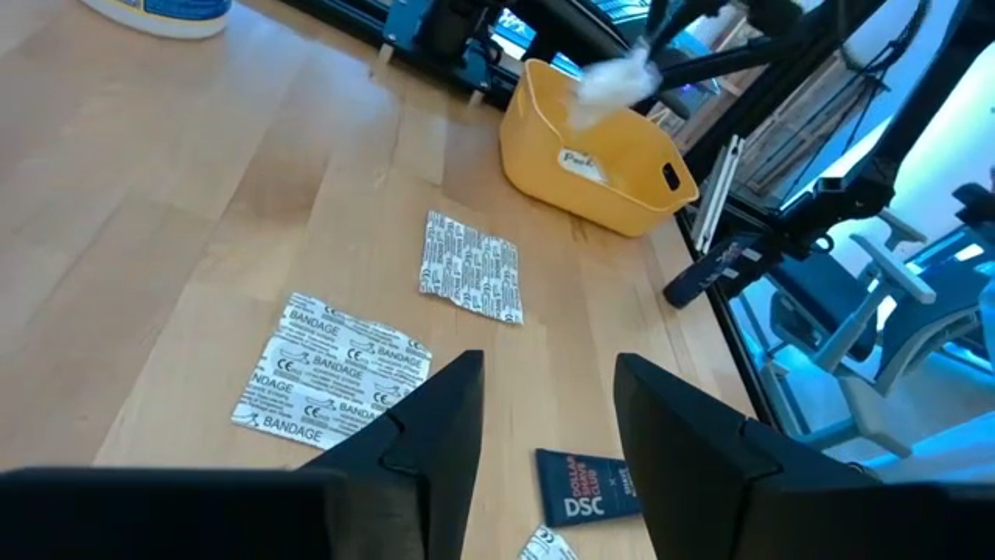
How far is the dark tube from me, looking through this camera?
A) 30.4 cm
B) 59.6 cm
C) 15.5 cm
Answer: A
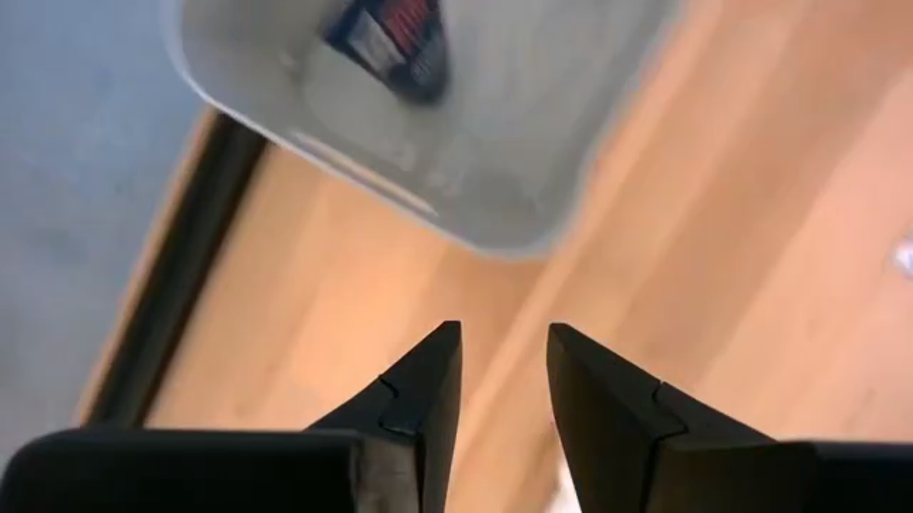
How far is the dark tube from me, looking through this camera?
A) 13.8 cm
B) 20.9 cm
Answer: B
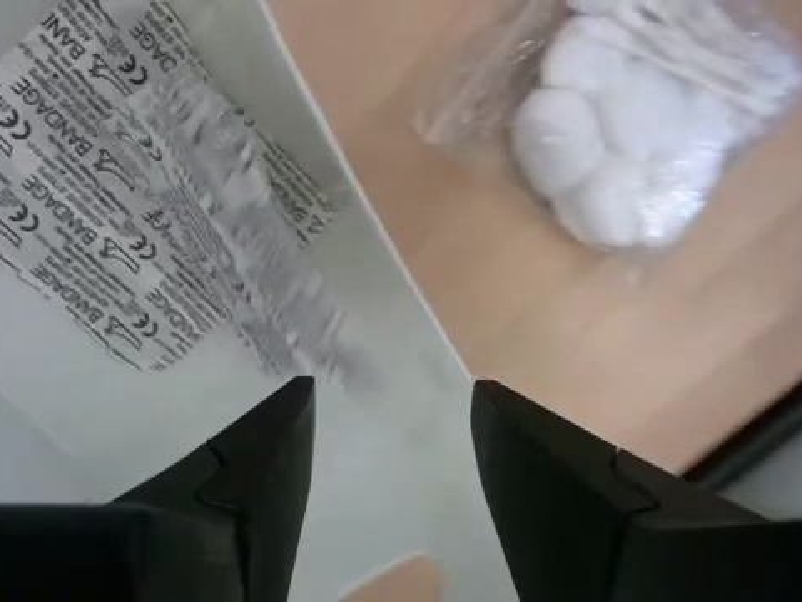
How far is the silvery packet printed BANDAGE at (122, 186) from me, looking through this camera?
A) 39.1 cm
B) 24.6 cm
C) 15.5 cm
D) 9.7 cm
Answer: C
